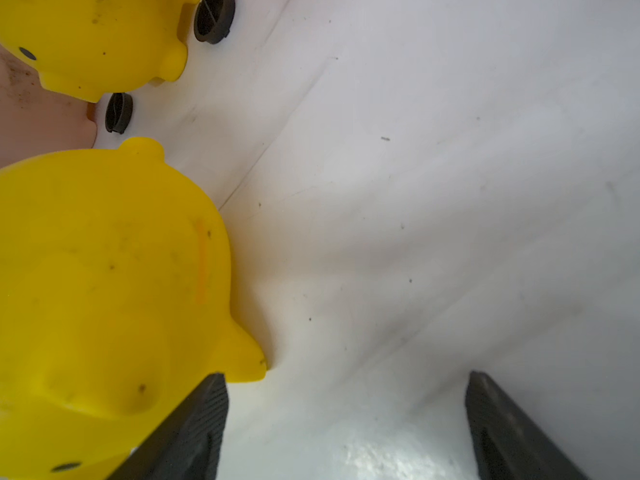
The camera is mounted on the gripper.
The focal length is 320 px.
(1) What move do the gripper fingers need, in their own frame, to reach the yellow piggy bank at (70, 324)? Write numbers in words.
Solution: left: eight centimetres, up: two centimetres, forward: one centimetre
